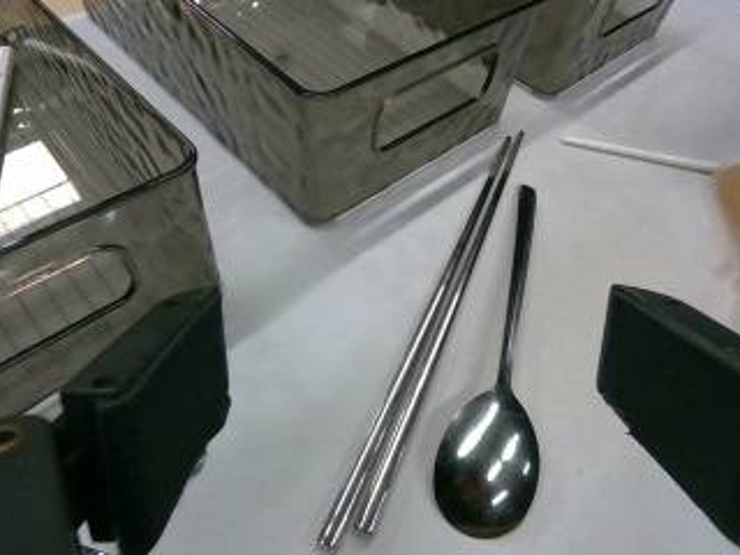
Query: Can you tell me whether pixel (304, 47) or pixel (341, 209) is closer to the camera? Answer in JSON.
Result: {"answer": "pixel (341, 209)"}
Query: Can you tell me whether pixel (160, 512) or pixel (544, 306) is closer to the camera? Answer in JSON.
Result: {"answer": "pixel (160, 512)"}
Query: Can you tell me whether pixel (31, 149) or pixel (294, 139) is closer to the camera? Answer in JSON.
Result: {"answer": "pixel (294, 139)"}
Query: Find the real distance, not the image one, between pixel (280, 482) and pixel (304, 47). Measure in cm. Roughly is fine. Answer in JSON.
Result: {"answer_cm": 28}
